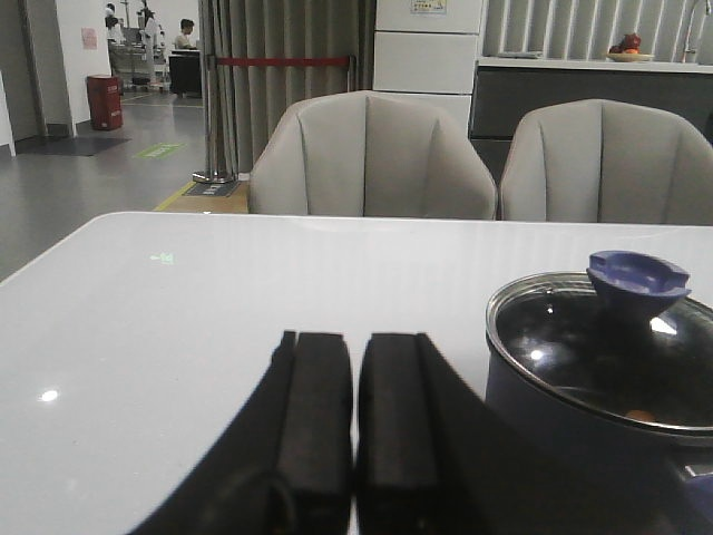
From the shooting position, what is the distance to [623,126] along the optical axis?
1126 millimetres

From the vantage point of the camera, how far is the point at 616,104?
3.781 feet

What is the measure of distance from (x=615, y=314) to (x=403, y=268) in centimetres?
37.4

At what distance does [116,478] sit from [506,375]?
9.93 inches

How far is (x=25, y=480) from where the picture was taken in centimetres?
34.7

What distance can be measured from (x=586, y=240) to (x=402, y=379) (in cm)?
78.0

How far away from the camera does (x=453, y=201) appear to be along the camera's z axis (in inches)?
41.73

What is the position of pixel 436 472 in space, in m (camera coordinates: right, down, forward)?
(0.011, 0.032, 0.078)

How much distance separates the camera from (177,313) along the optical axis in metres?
0.56

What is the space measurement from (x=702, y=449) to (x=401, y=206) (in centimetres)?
86.0

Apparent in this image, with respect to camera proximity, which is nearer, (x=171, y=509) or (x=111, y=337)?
(x=171, y=509)

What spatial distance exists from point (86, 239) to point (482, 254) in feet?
1.69

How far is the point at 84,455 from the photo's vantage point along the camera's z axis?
1.215 feet

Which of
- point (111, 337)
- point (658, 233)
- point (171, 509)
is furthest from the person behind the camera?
point (658, 233)

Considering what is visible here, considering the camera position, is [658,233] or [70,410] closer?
[70,410]

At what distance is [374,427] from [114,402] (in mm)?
397

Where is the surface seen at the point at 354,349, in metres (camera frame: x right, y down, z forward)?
(-0.002, 0.096, 0.506)

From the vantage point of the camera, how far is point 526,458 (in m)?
0.07

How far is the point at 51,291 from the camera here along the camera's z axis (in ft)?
1.88

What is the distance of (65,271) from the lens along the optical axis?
0.61m

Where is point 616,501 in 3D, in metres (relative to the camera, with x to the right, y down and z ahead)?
(0.031, 0.030, 0.065)

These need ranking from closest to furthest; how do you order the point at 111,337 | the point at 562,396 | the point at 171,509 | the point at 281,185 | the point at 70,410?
the point at 171,509, the point at 562,396, the point at 70,410, the point at 111,337, the point at 281,185

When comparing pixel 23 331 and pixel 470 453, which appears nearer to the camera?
pixel 470 453
